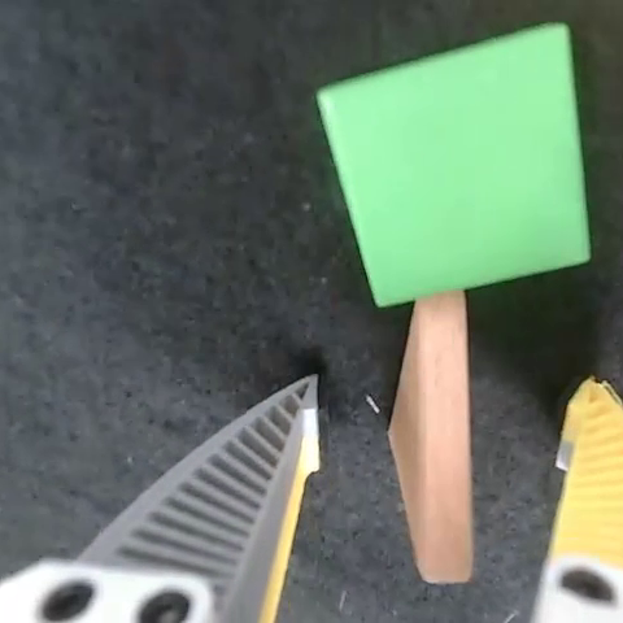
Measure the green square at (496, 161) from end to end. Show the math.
Actual span ≈ 3.5 cm
Edges: (347, 203), (579, 139)
Apparent span = √((579 − 347)² + (203 − 139)²) = 241 px
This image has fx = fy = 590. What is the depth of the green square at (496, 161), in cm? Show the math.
Depth = focal length × actual span ÷ apparent span = 590 × 3.5 ÷ 241 = 8.6 cm
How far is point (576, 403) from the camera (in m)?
0.109
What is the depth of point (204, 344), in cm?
10.7
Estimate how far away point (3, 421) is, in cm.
11.3
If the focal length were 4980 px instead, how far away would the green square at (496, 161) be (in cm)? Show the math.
Depth = focal length × actual span ÷ apparent span = 4980 × 3.5 ÷ 241 = 72.3 cm
